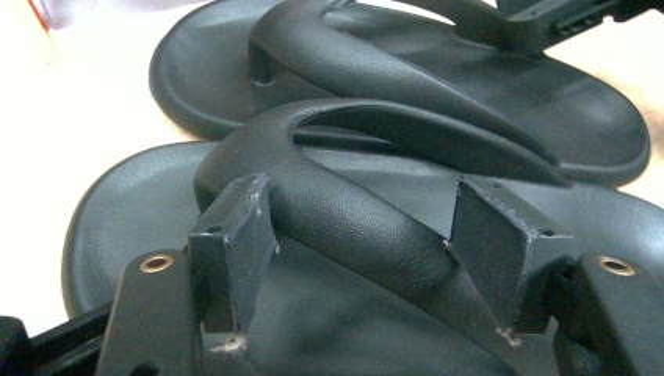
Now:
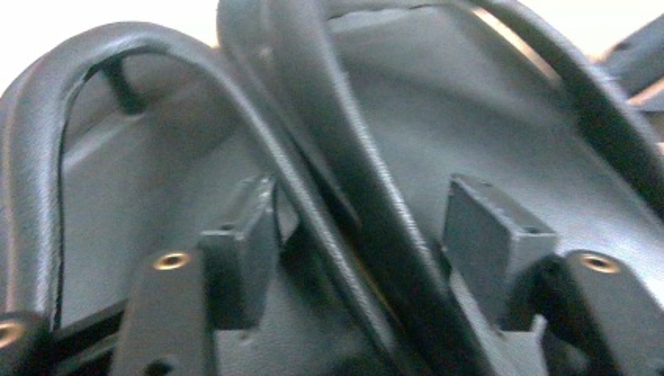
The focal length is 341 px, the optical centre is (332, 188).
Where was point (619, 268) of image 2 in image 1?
[637, 271]
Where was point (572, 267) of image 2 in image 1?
on the gripper
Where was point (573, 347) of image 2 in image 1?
on the gripper
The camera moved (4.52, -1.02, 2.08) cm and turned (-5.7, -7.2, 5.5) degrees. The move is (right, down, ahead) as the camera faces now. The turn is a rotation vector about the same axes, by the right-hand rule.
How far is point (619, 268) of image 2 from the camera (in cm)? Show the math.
Match in image 1: (637, 271)
Lens distortion: small
Corrected for the turn = (637, 271) rotated by (5.7, 7.2, -5.5) degrees = (724, 210)
Parallax in x = 724 - 619 = 105 px
Pixels from centre = 724 - 332 = 392 px
Depth = (focal length * move right - pixels from centre * move ahead) / parallax = (341 * 4.52 - 392 * 2.08) / 105 = (1541.32 - 815.36) / 105 = 725.96 / 105 = 6.9 cm
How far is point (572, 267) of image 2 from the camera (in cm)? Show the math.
Match in image 1: it moves with the camera, so can't triangulate
Depth by eye: about 6.4 cm
